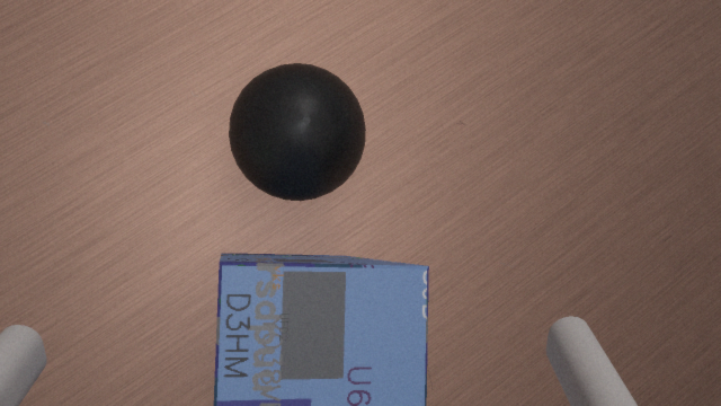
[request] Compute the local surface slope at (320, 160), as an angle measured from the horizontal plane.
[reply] 35 deg.
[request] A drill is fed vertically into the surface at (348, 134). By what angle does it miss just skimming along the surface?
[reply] 51 deg.
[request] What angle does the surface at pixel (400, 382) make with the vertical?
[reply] 90 deg.
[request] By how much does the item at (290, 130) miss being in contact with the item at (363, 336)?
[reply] 2.3 cm.
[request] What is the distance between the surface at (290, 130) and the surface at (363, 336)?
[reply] 9.7 cm.
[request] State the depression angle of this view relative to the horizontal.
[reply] 77 deg.
